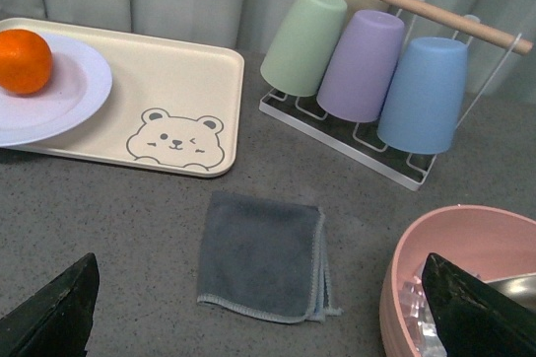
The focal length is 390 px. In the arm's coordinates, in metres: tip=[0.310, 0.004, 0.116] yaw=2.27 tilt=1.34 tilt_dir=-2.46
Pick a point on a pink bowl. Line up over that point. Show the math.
Pink bowl: at (489, 242)
Spot straight below the gripper: below the image
Gap right in the image ≈ 0.247 m
Gap up in the image ≈ 0.155 m
Image right, in the arm's axes = (cos(yaw), sin(yaw)) = (cos(2.27), sin(2.27)) = (-0.644, 0.765)
Image up, in the arm's axes = (-sin(yaw), cos(yaw)) = (-0.765, -0.644)
Move = gap right × image right + gap up × image up = 0.247 × (-0.644, 0.765) + 0.155 × (-0.765, -0.644) = (-0.278, 0.089) m
Target = tip + move = (0.310, 0.004) + (-0.278, 0.089) = (0.032, 0.093) m
Length of the move = √((-0.278)² + 0.089²) = 0.292 m
Lined up already (within 0.02 m)? 0.292 ≥ 0.02, so no
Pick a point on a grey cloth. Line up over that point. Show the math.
Grey cloth: at (263, 264)
Spot straight below the gripper: below the image
Gap right in the image ≈ 0.054 m
Gap up in the image ≈ 0.156 m
Image right, in the arm's axes = (cos(yaw), sin(yaw)) = (cos(2.27), sin(2.27)) = (-0.644, 0.765)
Image up, in the arm's axes = (-sin(yaw), cos(yaw)) = (-0.765, -0.644)
Move = gap right × image right + gap up × image up = 0.054 × (-0.644, 0.765) + 0.156 × (-0.765, -0.644) = (-0.154, -0.059) m
Target = tip + move = (0.310, 0.004) + (-0.154, -0.059) = (0.156, -0.055) m
Length of the move = √((-0.154)² + (-0.059)²) = 0.165 m
Lined up already (within 0.02 m)? 0.165 ≥ 0.02, so no
